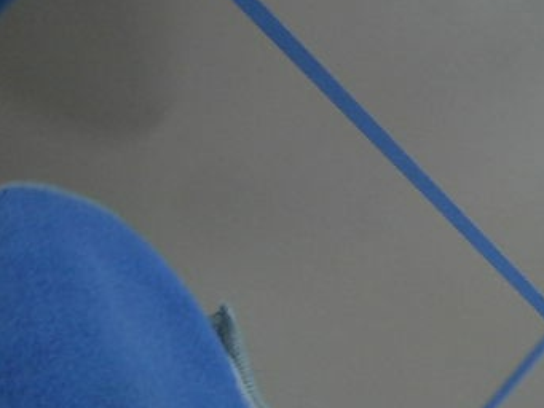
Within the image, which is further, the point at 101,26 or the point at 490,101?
the point at 490,101

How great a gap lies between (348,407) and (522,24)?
26.5 centimetres

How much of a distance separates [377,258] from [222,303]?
0.100 meters

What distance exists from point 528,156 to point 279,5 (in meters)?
0.195

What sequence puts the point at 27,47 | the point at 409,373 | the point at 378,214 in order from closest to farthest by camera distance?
the point at 27,47
the point at 378,214
the point at 409,373

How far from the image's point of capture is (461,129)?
446 mm

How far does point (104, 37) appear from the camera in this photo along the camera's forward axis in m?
0.366

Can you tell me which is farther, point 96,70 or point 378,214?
point 378,214

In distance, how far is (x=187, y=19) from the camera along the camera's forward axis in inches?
14.78

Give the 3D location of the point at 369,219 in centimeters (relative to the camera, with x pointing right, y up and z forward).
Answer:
(5.9, -0.9, 44.4)

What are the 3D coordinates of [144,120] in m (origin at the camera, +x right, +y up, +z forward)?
(-0.065, 0.043, 0.385)

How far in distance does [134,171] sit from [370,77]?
0.460ft

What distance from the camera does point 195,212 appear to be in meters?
0.409

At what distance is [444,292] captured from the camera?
0.479 metres

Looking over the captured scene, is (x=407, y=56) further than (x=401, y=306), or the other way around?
(x=401, y=306)

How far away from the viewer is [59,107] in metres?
0.370

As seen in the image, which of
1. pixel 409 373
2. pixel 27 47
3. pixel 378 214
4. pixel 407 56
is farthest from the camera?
pixel 409 373

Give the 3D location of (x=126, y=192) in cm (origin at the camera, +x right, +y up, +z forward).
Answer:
(-7.5, 0.6, 39.3)

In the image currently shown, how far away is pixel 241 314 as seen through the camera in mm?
437

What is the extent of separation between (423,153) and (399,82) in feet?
0.158

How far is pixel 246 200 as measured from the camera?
416 mm

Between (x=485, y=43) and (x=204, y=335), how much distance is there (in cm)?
26.7

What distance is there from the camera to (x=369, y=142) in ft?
1.406
